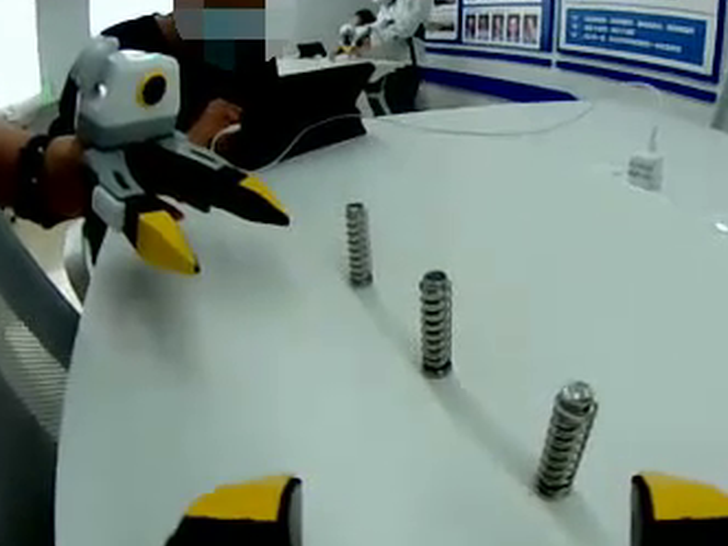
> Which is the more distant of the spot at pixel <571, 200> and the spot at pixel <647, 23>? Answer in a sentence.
Between the spot at pixel <571, 200> and the spot at pixel <647, 23>, the object deeper in the scene is the spot at pixel <647, 23>.
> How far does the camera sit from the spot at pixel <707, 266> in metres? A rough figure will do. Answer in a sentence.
The spot at pixel <707, 266> is at a depth of 0.30 meters.
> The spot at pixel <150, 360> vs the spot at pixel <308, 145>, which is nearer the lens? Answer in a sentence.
Between the spot at pixel <150, 360> and the spot at pixel <308, 145>, the one closer to the camera is the spot at pixel <150, 360>.
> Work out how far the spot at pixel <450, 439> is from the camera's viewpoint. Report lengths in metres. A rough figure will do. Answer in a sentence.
The image puts the spot at pixel <450, 439> at a depth of 0.20 meters.
